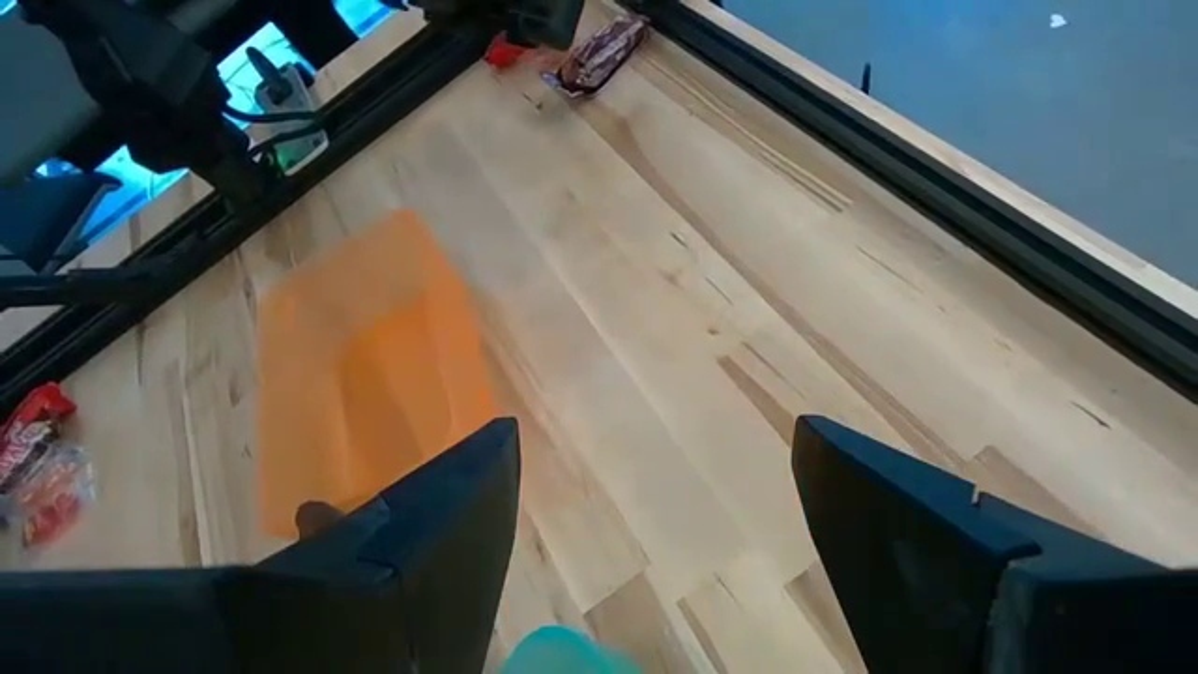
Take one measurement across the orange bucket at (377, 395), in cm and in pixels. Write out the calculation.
True size ≈ 14.4 cm
Edges: (258, 427), (469, 305)
Size in the image = √((469 - 258)² + (427 - 305)²) = 244 px
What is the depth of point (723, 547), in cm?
29.5
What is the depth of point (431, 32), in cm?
58.8
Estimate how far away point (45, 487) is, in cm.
50.0
